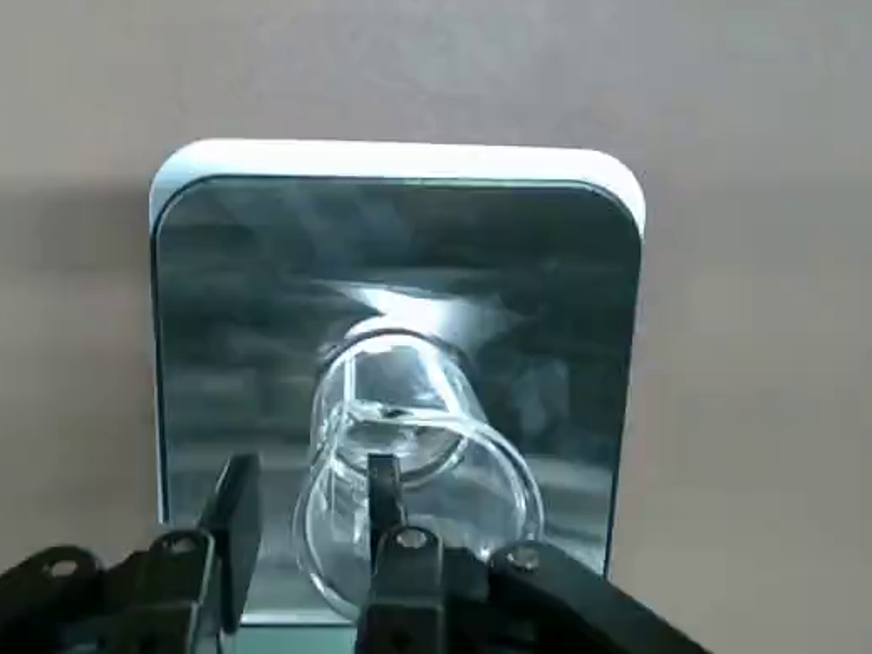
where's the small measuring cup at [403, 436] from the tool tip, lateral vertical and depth 0.02 metres right, then 0.01 metres up, then 0.01 metres forward
